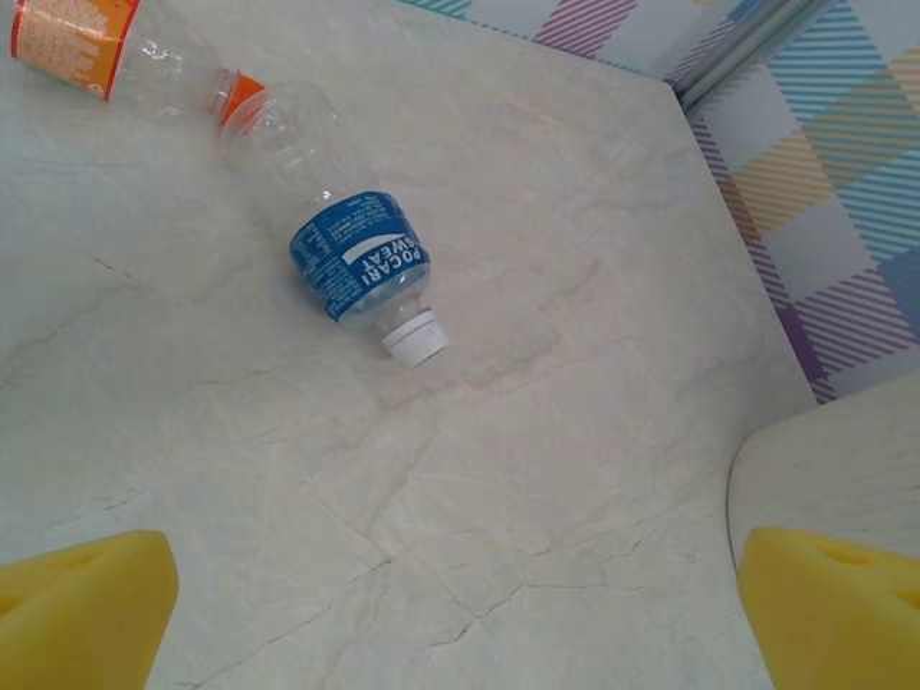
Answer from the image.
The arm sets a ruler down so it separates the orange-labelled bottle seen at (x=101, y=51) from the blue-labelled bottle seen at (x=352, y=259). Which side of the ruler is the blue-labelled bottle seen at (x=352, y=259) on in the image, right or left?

right

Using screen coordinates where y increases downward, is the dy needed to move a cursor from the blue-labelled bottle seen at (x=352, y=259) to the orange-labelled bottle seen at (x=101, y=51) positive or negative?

negative

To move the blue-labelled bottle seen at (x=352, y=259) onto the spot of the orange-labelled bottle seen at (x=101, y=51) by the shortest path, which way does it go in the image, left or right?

left

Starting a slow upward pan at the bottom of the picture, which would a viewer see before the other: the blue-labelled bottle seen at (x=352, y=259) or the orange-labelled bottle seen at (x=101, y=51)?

the blue-labelled bottle

